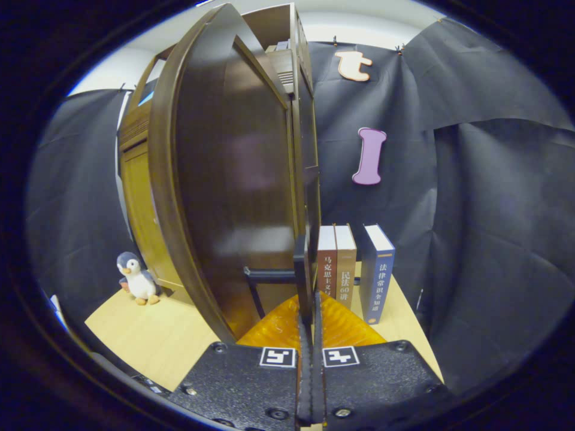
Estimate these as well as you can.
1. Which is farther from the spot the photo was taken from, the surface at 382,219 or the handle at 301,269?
the surface at 382,219
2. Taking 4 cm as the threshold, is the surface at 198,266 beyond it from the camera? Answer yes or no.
yes
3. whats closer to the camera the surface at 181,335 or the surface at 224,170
the surface at 224,170
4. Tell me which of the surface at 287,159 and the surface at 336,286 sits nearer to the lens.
the surface at 287,159
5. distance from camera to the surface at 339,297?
approximately 41.2 cm
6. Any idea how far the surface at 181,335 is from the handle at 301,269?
approximately 58.4 cm
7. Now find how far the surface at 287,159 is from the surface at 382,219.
approximately 73.9 cm
